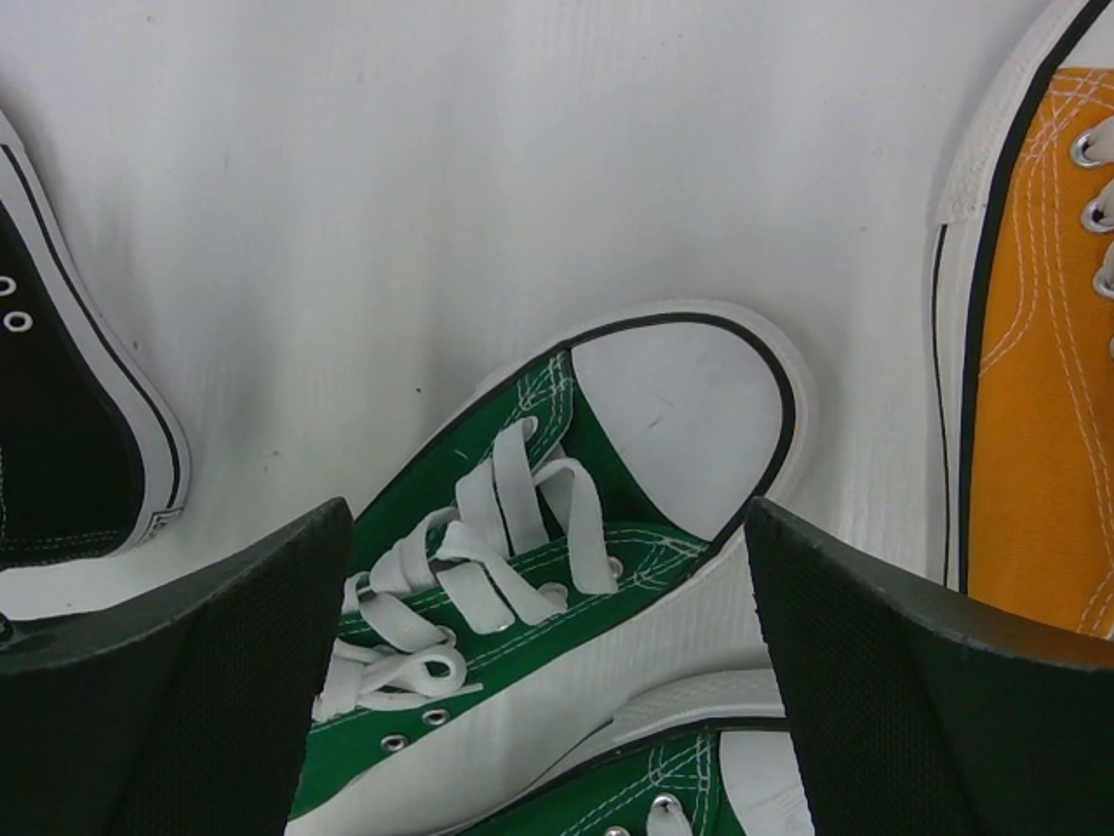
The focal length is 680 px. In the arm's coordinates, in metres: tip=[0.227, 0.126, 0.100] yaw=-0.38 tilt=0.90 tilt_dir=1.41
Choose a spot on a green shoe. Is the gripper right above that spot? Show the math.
Green shoe: pixel (575, 504)
Where the gripper would land: (582, 496)
Error right in the image ≈ -0.002 m
Error up in the image ≈ -0.003 m
Image right, in the arm's axes = (cos(yaw), sin(yaw)) = (cos(-0.38), sin(-0.38)) = (0.929, -0.371)
Image up, in the arm's axes = (-sin(yaw), cos(yaw)) = (0.371, 0.929)
Move = error right * image right + error up * image up = -0.002 * (0.929, -0.371) + (-0.003) * (0.371, 0.929) = (-0.003, -0.002) m
New position = tip + move = (0.227, 0.126) + (-0.003, -0.002) = (0.224, 0.124) m
Distance to move = sqrt((-0.003)^2 + (-0.002)^2) = 0.004 m
Lined up (within 0.02 m)? 0.004 < 0.02, so yes
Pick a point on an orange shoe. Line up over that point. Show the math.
Orange shoe: pixel (1022, 295)
Where the gripper would land: (582, 496)
Error right in the image ≈ 0.113 m
Error up in the image ≈ 0.053 m
Image right, in the arm's axes = (cos(yaw), sin(yaw)) = (cos(-0.38), sin(-0.38)) = (0.929, -0.371)
Image up, in the arm's axes = (-sin(yaw), cos(yaw)) = (0.371, 0.929)
Move = error right * image right + error up * image up = 0.113 * (0.929, -0.371) + 0.053 * (0.371, 0.929) = (0.125, 0.007) m
New position = tip + move = (0.227, 0.126) + (0.125, 0.007) = (0.352, 0.133) m
Distance to move = sqrt(0.125^2 + 0.007^2) = 0.125 m
Already lined up (within 0.02 m)? 0.125 >= 0.02, so no
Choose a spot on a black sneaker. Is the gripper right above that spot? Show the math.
Black sneaker: pixel (94, 460)
Where the gripper would land: (582, 496)
Error right in the image ≈ -0.189 m
Error up in the image ≈ 0.006 m
Image right, in the arm's axes = (cos(yaw), sin(yaw)) = (cos(-0.38), sin(-0.38)) = (0.929, -0.371)
Image up, in the arm's axes = (-sin(yaw), cos(yaw)) = (0.371, 0.929)
Move = error right * image right + error up * image up = -0.189 * (0.929, -0.371) + 0.006 * (0.371, 0.929) = (-0.173, 0.076) m
New position = tip + move = (0.227, 0.126) + (-0.173, 0.076) = (0.054, 0.202) m
Distance to move = sqrt((-0.173)^2 + 0.076^2) = 0.189 m
Lined up (within 0.02 m)? 0.189 >= 0.02, so no
